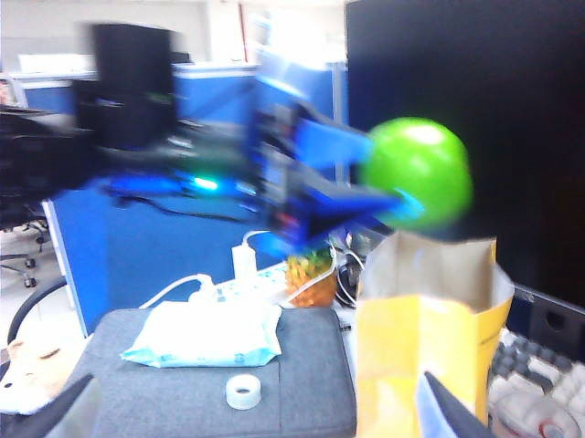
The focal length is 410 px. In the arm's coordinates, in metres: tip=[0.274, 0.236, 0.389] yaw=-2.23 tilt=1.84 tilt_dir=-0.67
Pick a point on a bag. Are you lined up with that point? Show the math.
Bag: at (426, 338)
Where the gripper would land if lowered straight down: below the picture
Offset right in the picture ~ 0.094 m
Offset up in the picture ~ 0.181 m
Picture right, in the arm's axes = (cos(yaw), sin(yaw)) = (cos(-2.23), sin(-2.23)) = (-0.612, -0.790)
Picture up, in the arm's axes = (-sin(yaw), cos(yaw)) = (0.790, -0.612)
Move = offset right * picture right + offset up * picture up = 0.094 * (-0.612, -0.790) + 0.181 * (0.790, -0.612) = (0.085, -0.185) m
Target = tip + move = (0.274, 0.236) + (0.085, -0.185) = (0.359, 0.051) m
Length of the move = sqrt(0.085**2 + (-0.185)**2) = 0.204 m
Lined up (within 0.02 m)? 0.204 >= 0.02, so no
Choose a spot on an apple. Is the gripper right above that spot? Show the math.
Apple: at (416, 172)
Where the gripper would land if lowered straight down: below the picture
Offset right in the picture ~ 0.088 m
Offset up in the picture ~ 0.210 m
Picture right, in the arm's axes = (cos(yaw), sin(yaw)) = (cos(-2.23), sin(-2.23)) = (-0.612, -0.790)
Picture up, in the arm's axes = (-sin(yaw), cos(yaw)) = (0.790, -0.612)
Move = offset right * picture right + offset up * picture up = 0.088 * (-0.612, -0.790) + 0.210 * (0.790, -0.612) = (0.112, -0.198) m
Target = tip + move = (0.274, 0.236) + (0.112, -0.198) = (0.386, 0.038) m
Length of the move = sqrt(0.112**2 + (-0.198)**2) = 0.227 m
Lined up (within 0.02 m)? 0.227 >= 0.02, so no
